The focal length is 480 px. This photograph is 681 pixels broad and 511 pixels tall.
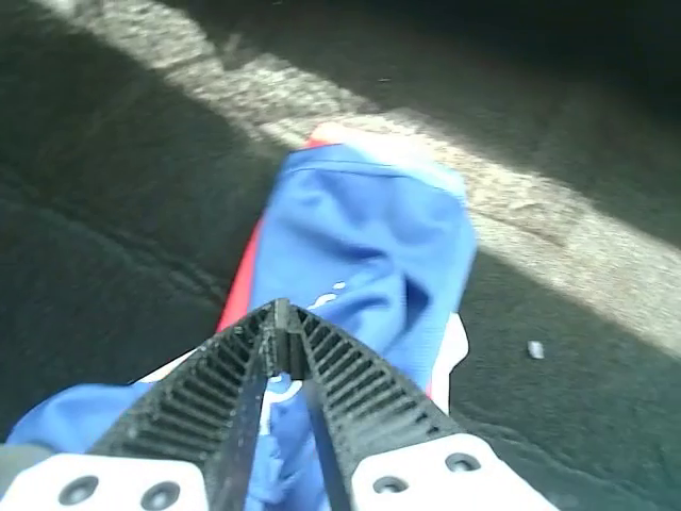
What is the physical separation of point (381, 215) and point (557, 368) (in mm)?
119

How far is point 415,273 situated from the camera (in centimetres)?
23.7

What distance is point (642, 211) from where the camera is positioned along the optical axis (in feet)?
0.856

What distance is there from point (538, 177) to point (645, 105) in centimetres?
7.3

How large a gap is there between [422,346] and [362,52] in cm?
17.4

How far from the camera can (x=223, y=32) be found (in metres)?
0.292

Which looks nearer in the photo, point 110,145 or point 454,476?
point 454,476

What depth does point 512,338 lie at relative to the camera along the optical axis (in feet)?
0.827

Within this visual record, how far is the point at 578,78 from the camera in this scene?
0.907 ft

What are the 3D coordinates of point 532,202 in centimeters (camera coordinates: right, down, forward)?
(11.2, -2.4, 26.6)

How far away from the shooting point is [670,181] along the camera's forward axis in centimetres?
26.3

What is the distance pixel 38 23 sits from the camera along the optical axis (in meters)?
0.300

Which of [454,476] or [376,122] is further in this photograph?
[376,122]

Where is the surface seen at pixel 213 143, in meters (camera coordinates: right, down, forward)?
(-0.067, -0.061, 0.283)

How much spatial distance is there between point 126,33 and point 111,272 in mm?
145

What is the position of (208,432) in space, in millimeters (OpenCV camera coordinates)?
(-21, 33, 86)

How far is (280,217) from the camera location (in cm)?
25.0

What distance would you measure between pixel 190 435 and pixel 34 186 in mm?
257

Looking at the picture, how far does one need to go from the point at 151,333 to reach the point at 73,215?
8.3cm

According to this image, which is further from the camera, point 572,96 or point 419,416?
point 572,96

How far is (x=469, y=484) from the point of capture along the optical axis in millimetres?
72
